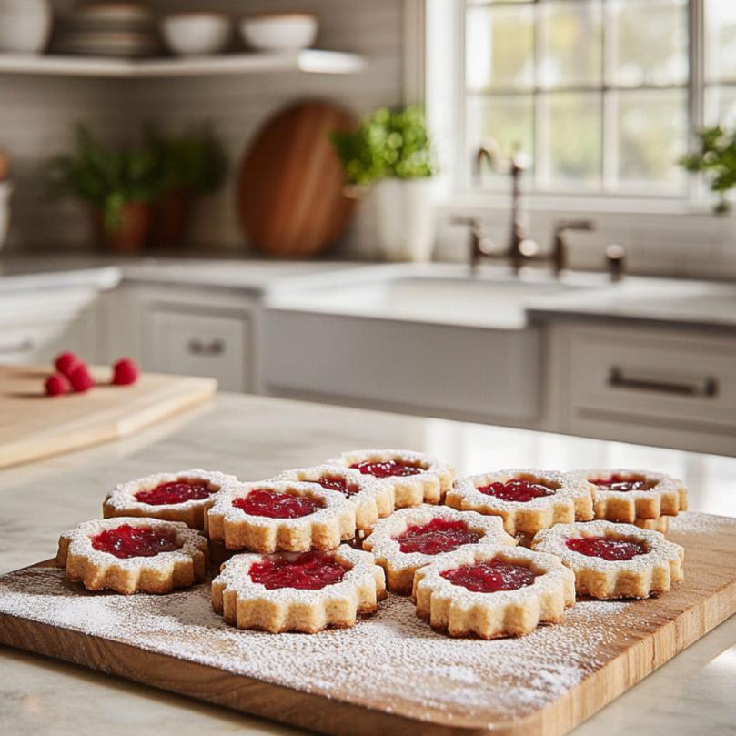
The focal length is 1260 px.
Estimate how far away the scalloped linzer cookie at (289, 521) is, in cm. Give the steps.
Endpoints: (205, 519), (355, 514)
True size ≈ 14.1 cm
Size in pixels = sqrt((355 - 205)^2 + (519 - 514)^2) = 150 px
Distance = focal length * true size / size in pixels = 1260 * 14.1 / 150 = 118.4 cm
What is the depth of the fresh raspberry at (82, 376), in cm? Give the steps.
Endpoints: (75, 364), (86, 392)
True size ≈ 4.8 cm
Size in pixels = sqrt((86 - 75)^2 + (392 - 364)^2) = 30 px
Distance = focal length * true size / size in pixels = 1260 * 4.8 / 30 = 201.6 cm
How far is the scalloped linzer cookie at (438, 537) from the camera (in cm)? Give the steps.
Endpoints: (384, 573), (502, 519)
True size ≈ 12.2 cm
Size in pixels = sqrt((502 - 384)^2 + (573 - 519)^2) = 130 px
Distance = focal length * true size / size in pixels = 1260 * 12.2 / 130 = 118.2 cm
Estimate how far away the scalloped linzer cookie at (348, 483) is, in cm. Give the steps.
Endpoints: (282, 472), (371, 528)
True size ≈ 10.7 cm
Size in pixels = sqrt((371 - 282)^2 + (528 - 472)^2) = 105 px
Distance = focal length * true size / size in pixels = 1260 * 10.7 / 105 = 128.4 cm
